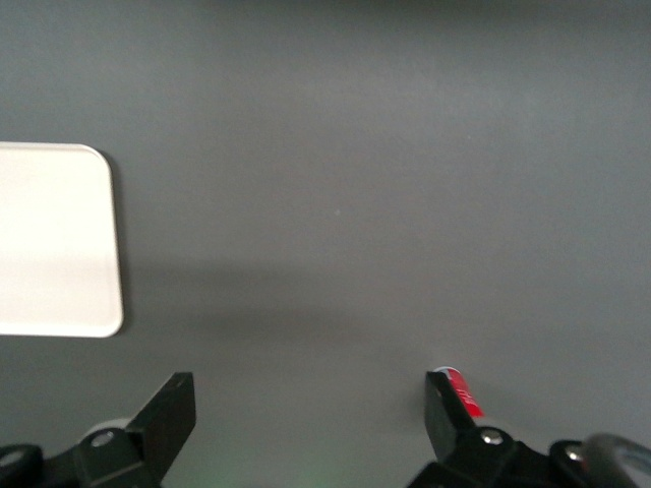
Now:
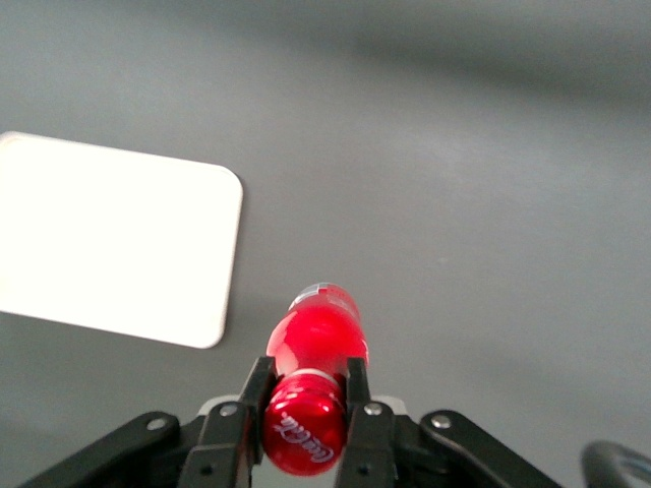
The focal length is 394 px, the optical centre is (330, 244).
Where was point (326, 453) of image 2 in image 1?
moved
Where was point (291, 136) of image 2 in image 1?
[151, 99]
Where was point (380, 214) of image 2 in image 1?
[263, 172]
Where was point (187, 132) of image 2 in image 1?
[34, 110]
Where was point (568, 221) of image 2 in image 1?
[463, 153]
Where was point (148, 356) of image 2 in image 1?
[51, 353]
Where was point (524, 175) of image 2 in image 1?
[411, 109]
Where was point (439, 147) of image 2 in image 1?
[316, 90]
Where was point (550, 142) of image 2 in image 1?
[435, 68]
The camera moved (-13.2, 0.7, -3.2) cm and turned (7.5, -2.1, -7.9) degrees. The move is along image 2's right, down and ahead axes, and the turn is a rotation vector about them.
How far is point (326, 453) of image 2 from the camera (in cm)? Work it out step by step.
Same point in image 1: it moved, so can't triangulate
Depth by eye ≈ 12.2 cm
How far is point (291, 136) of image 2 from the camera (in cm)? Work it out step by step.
Same point in image 1: (151, 99)
Lens distortion: small
With the camera's turn undone = (151, 99) rotated by (-7.5, 2.1, 7.9) degrees = (192, 136)
Shift in x = 192 − 291 = -99 px
Pixels from centre = 192 − 330 = -138 px
Depth = (focal length × move right − pixels from centre × move ahead) / shift = (394 × (-13.2) − (-138) × (-3.2)) / (-99) = (-5200.8 − 441.6) / (-99) = -5642.4 / (-99) = 57.0 cm
